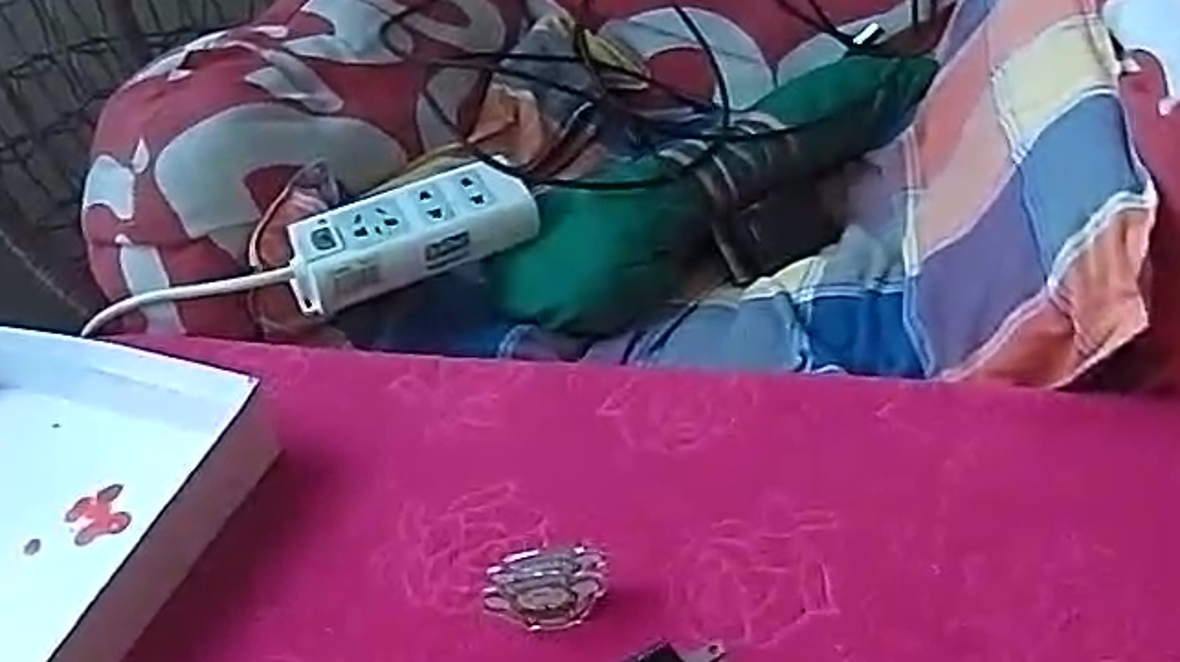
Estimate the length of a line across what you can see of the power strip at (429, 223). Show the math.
True size ~ 13.1 cm
Edges: (293, 275), (526, 188)
Apparent size = sqrt((526 - 293)**2 + (275 - 188)**2) = 249 px
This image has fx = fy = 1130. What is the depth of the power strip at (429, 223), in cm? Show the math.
Distance = focal length * true size / apparent size = 1130 * 13.1 / 249 = 59.4 cm
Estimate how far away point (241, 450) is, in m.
0.48
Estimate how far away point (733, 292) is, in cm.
58.3
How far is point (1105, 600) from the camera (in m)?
0.36
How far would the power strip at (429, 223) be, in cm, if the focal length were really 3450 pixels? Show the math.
Distance = focal length * true size / apparent size = 3450 * 13.1 / 249 = 181.5 cm
